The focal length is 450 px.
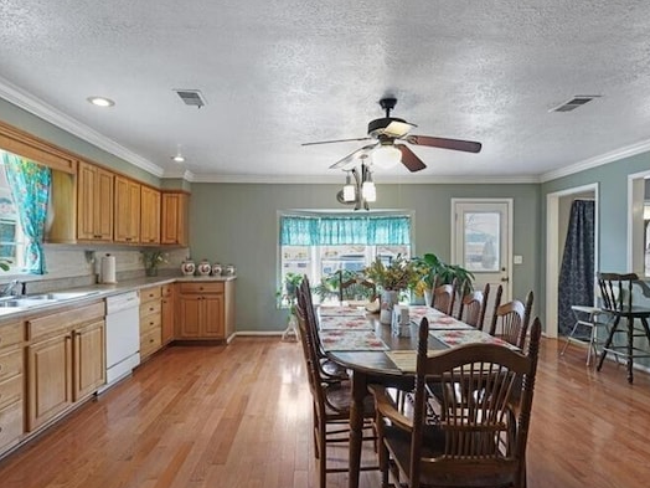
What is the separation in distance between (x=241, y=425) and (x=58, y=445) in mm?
1186

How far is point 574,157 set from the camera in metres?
5.31

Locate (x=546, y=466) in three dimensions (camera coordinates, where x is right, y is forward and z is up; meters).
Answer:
(1.31, 2.67, -1.31)

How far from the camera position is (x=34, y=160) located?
3.40 m

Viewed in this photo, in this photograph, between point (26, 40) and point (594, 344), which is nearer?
point (26, 40)

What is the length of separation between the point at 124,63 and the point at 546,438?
11.8 feet

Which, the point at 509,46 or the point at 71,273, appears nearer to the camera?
the point at 509,46

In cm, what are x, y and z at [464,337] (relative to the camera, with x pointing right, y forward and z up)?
(80, 261, -54)

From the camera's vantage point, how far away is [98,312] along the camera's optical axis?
12.4ft

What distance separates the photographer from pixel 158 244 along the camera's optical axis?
5892 mm

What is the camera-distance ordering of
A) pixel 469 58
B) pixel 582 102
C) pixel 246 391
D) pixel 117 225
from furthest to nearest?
pixel 117 225 → pixel 246 391 → pixel 582 102 → pixel 469 58

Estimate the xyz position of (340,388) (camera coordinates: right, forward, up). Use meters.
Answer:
(0.09, 2.68, -0.86)

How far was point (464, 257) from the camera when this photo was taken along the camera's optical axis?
21.9 feet

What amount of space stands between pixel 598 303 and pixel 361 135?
3.55 metres

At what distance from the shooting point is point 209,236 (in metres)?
6.48

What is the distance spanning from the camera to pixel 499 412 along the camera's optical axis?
1.68 m

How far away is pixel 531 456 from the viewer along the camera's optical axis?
2798 mm

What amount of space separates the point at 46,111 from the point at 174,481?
2823mm

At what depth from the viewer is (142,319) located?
4.78 metres

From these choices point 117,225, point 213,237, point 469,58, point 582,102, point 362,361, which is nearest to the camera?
point 362,361

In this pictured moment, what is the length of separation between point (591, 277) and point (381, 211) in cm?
322

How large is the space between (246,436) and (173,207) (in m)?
3.88

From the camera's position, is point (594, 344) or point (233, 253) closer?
point (594, 344)
